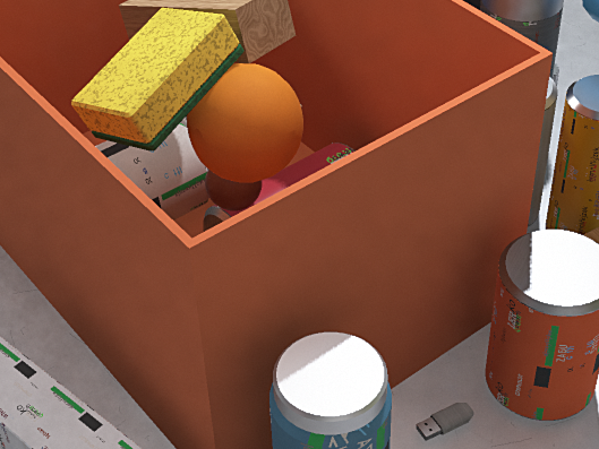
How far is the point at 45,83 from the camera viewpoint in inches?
36.31

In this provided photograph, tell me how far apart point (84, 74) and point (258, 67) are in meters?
0.26

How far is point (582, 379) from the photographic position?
71.7 centimetres

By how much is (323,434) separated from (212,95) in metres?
0.24

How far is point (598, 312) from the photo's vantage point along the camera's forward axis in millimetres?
675

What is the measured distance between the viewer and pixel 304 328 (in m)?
0.66

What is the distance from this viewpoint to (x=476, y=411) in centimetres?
75.1

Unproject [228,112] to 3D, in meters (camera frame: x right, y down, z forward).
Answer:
(-0.045, -0.070, 0.710)

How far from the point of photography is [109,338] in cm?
74.8

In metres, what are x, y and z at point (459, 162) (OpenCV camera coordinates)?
(0.095, -0.037, 0.669)

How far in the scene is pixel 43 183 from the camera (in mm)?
710

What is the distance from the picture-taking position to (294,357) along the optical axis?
1.984 feet

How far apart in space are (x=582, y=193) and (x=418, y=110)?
0.441ft

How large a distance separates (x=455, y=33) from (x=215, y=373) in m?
0.27
